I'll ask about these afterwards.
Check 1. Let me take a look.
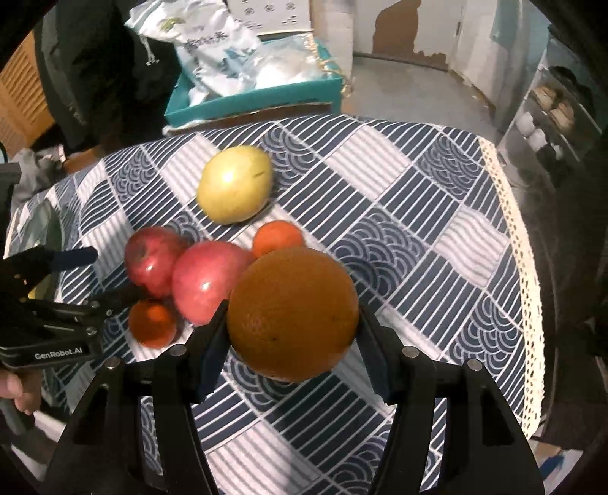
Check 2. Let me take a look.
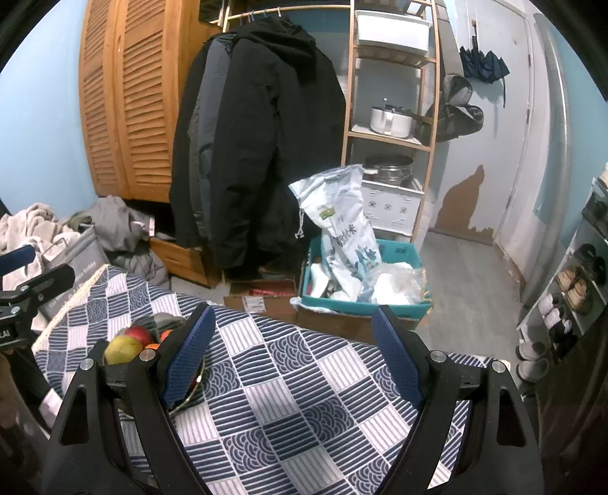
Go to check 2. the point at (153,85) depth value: 54.4 cm.
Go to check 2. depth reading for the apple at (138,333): 37.3 cm.
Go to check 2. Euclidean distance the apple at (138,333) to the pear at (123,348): 7.5 cm.
